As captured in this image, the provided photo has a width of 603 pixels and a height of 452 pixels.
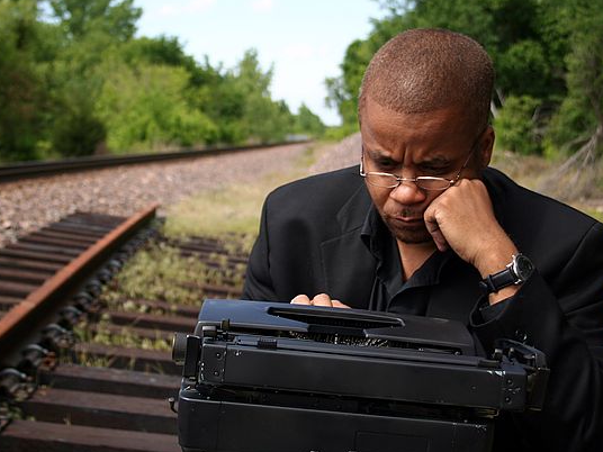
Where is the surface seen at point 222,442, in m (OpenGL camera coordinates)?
(-0.14, -0.38, -1.65)

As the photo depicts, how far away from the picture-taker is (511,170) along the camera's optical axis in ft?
13.3

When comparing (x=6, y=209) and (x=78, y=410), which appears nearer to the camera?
(x=78, y=410)

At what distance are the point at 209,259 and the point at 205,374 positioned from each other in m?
5.46

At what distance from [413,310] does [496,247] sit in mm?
251

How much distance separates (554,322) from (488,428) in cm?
30

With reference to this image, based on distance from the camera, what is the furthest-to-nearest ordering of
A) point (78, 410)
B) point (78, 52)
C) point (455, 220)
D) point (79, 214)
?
point (78, 52), point (79, 214), point (78, 410), point (455, 220)

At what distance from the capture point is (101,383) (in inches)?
157

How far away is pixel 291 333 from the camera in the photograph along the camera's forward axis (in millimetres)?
1703

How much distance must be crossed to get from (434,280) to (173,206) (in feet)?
30.7

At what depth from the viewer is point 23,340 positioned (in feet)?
14.6

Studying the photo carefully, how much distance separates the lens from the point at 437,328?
1772 mm

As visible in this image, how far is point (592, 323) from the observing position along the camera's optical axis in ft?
6.64

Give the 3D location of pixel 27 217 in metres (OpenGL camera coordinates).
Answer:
(-2.76, 0.08, -9.38)

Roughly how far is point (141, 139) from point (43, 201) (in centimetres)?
2512

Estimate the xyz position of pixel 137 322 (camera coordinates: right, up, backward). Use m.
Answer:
(-0.89, -0.52, -5.08)

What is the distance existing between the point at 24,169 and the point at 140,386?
1158cm

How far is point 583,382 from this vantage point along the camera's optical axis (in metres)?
1.83

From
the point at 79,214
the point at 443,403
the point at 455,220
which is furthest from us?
the point at 79,214

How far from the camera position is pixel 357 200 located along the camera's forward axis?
7.13 feet

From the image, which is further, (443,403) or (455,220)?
(455,220)

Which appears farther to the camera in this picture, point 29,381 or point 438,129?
point 29,381

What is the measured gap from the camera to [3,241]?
7877mm
